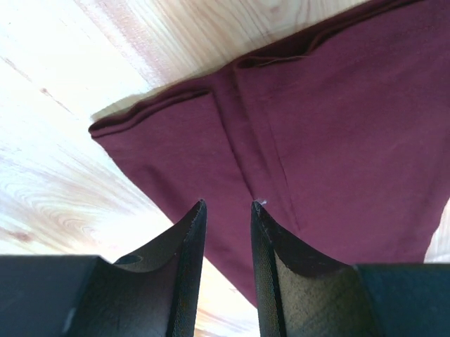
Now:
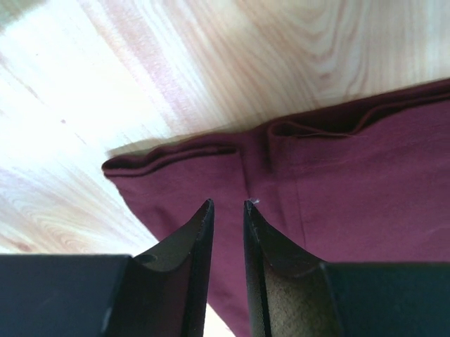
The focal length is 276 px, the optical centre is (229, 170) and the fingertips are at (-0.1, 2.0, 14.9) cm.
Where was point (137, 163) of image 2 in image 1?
[121, 119]
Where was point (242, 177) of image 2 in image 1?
[219, 118]
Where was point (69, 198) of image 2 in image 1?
[61, 173]
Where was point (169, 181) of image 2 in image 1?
[153, 133]
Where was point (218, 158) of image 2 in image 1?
[194, 101]
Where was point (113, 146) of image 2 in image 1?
[96, 110]
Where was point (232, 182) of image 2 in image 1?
[210, 125]
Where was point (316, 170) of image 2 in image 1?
[282, 98]
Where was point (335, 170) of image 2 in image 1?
[298, 96]
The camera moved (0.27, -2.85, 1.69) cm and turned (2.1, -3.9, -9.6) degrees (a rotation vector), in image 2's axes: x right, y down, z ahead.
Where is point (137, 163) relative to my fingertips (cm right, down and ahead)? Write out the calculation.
Same point in image 1: (121, 119)
Lens distortion: small
Without the rotation = (121, 119) rotated by (-2.1, 3.9, 9.6) degrees = (152, 115)
Parallax in y = 115 - 163 = -48 px
Pixels from centre = 115 - 170 = -55 px
Depth = (focal length × move down - pixels from centre × move ahead) / parallax = (276 × (-2.85) - (-55) × 1.69) / (-48) = (-786.6 - (-92.95)) / (-48) = -693.65 / (-48) = 14.5 cm
Right of the camera = (x - centre x) × depth / focal length = (137 - 229) × 14.5 / 276 = -4.8 cm
Down from the camera = (y - centre y) × depth / focal length = (163 - 170) × 14.5 / 276 = -0.4 cm
From the fingertips = (right, down, depth) - fingertips = (-4.8, -0.4, 14.5) - (-0.1, 2.0, 14.9) = (-4.7, -2.4, -0.4) cm
Would closing now pinch that exact spot? no
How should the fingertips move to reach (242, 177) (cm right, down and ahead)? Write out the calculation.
Same point in image 1: (219, 118)
Lens distortion: small
Without the rotation = (219, 118) rotated by (-2.1, 3.9, 9.6) degrees = (246, 129)
Parallax in y = 129 - 177 = -48 px
Pixels from centre = 129 - 170 = -41 px
Depth = (focal length × move down - pixels from centre × move ahead) / parallax = (276 × (-2.85) - (-41) × 1.69) / (-48) = (-786.6 - (-69.29)) / (-48) = -717.31 / (-48) = 14.9 cm
Right of the camera = (x - centre x) × depth / focal length = (242 - 229) × 14.9 / 276 = 0.7 cm
Down from the camera = (y - centre y) × depth / focal length = (177 - 170) × 14.9 / 276 = 0.4 cm
From the fingertips = (right, down, depth) - fingertips = (0.7, 0.4, 14.9) - (-0.1, 2.0, 14.9) = (0.8, -1.6, 0.0) cm
Would closing now pinch that exact spot? maybe
